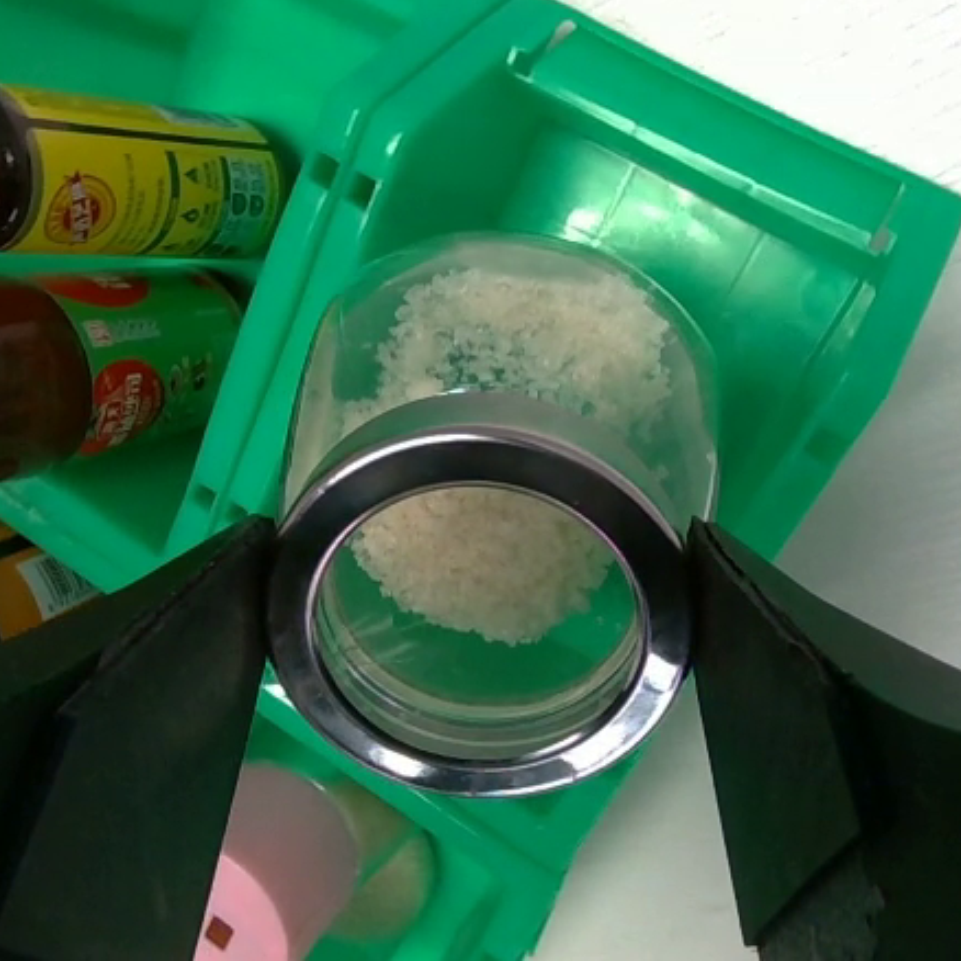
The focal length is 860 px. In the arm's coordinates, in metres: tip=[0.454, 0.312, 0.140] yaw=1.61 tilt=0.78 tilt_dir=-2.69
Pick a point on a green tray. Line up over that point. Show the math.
Green tray: pixel (806, 281)
Where the gripper would land: (484, 543)
Error right in the image ≈ 0.044 m
Error up in the image ≈ 0.045 m
Image right, in the arm's axes = (cos(yaw), sin(yaw)) = (cos(1.61), sin(1.61)) = (-0.039, 0.999)
Image up, in the arm's axes = (-sin(yaw), cos(yaw)) = (-0.999, -0.039)
Move = error right × image right + error up × image up = 0.044 × (-0.039, 0.999) + 0.045 × (-0.999, -0.039) = (-0.047, 0.042) m
Goal = tip + move = (0.454, 0.312) + (-0.047, 0.042) = (0.407, 0.354) m
Distance to move = √((-0.047)² + 0.042²) = 0.063 m
Lined up before the move (within 0.02 m)? 0.063 ≥ 0.02, so no
